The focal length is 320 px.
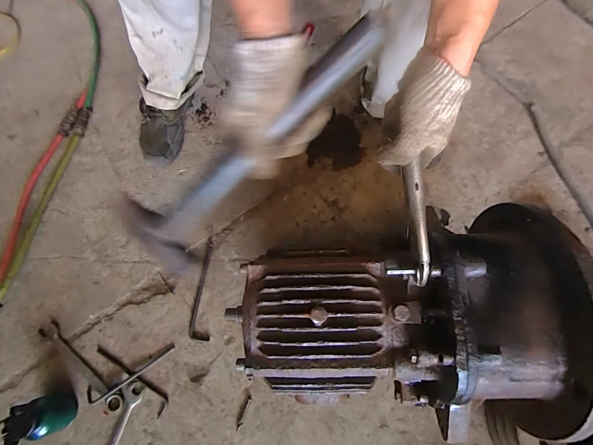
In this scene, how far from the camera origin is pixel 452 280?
374mm

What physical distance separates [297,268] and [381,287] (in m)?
0.12

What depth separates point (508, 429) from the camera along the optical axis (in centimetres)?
50.1

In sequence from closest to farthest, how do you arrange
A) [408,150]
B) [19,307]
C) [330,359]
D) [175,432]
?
[408,150]
[330,359]
[175,432]
[19,307]

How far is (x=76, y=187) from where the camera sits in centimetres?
72.4

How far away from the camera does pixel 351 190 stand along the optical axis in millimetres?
709

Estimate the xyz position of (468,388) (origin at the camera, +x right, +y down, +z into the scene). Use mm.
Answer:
(190, 184, 354)

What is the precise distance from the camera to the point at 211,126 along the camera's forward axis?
2.532ft

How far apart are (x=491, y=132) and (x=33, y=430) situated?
1.05m

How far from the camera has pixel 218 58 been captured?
852 mm

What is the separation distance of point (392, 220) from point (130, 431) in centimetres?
63.6

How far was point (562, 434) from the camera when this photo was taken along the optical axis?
0.36m

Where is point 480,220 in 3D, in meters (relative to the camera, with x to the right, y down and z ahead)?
(0.290, -0.004, 0.505)

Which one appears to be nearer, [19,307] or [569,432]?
[569,432]

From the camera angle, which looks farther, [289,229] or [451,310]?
[289,229]

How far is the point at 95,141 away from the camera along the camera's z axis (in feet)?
2.48

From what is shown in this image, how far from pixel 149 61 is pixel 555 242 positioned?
0.71m

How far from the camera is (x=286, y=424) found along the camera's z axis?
0.57 m

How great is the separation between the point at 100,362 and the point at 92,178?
39.9 cm

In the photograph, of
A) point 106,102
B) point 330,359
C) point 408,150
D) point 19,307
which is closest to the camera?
point 408,150

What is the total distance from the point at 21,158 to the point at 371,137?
0.82 meters

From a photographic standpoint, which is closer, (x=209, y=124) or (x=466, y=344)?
(x=466, y=344)

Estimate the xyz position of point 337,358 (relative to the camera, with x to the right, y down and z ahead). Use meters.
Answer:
(0.053, 0.176, 0.415)
